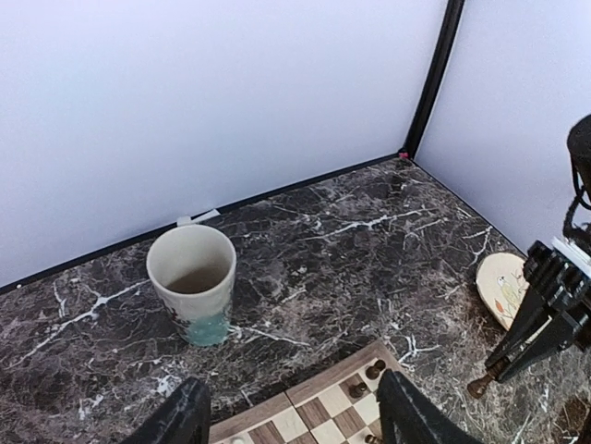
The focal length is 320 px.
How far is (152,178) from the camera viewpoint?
464 millimetres

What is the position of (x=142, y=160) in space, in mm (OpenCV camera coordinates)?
(-217, -94, 434)

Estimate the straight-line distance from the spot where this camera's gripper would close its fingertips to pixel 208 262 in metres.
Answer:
0.279

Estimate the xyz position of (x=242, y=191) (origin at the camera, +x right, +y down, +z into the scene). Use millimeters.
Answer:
(-87, -60, 601)

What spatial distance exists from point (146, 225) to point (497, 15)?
84.7cm

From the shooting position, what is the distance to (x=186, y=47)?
36.2 cm

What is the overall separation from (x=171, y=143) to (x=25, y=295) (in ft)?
1.130

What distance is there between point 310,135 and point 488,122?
43.6 centimetres

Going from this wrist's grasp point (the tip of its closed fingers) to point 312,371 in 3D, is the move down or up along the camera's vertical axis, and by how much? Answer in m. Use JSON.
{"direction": "down", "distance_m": 0.132}

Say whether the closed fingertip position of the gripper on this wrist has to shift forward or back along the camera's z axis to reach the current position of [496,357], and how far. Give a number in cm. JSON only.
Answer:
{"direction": "forward", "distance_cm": 10.8}

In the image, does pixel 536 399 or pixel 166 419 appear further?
pixel 536 399

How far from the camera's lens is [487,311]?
1.487ft

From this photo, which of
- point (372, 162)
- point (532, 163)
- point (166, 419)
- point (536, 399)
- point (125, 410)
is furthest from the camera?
point (372, 162)

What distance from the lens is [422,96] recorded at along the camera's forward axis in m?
0.730

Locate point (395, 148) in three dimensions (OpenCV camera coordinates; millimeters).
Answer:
(296, -205, 820)

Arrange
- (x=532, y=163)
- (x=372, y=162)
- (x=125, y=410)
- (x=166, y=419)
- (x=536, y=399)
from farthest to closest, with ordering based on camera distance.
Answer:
(x=372, y=162)
(x=532, y=163)
(x=536, y=399)
(x=125, y=410)
(x=166, y=419)

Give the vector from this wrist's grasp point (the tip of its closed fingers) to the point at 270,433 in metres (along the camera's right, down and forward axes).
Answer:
(-0.021, 0.169, 0.194)

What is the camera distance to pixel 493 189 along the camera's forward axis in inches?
26.29

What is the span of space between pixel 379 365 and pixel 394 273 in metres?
0.202

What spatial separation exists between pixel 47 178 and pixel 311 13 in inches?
18.27

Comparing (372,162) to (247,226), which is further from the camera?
(372,162)

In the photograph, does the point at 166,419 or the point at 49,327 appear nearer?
the point at 166,419

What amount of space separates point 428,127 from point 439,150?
0.071 metres

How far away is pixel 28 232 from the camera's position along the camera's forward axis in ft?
1.224

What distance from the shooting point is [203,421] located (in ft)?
0.289

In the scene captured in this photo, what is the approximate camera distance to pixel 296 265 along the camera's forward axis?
493 mm

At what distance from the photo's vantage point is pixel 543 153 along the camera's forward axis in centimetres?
52.3
